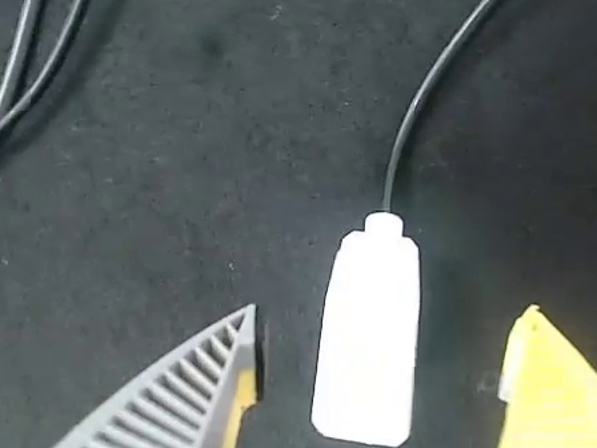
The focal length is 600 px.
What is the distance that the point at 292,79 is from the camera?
17.7 cm

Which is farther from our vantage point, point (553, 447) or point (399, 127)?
point (399, 127)

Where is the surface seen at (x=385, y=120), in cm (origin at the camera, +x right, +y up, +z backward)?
(2.5, 2.9, -17.2)

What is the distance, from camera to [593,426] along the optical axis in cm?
9.2

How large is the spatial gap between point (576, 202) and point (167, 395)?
11.9cm

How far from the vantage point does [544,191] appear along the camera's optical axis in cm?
16.3

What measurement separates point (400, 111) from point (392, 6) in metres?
0.030

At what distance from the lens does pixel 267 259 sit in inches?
7.01

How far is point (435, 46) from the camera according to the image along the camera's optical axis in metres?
0.169

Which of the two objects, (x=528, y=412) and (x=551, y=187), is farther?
(x=551, y=187)

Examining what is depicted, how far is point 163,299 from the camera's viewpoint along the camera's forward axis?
0.185 m

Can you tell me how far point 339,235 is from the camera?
6.85 inches

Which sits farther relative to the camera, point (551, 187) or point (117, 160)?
point (117, 160)

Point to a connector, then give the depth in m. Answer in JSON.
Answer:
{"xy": [368, 339], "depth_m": 0.123}

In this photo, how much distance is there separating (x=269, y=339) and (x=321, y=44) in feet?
0.285

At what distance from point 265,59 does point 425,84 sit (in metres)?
0.047

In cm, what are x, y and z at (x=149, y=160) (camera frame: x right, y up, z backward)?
(-4.6, 1.9, -18.6)

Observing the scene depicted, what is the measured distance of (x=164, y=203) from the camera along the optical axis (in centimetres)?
18.5
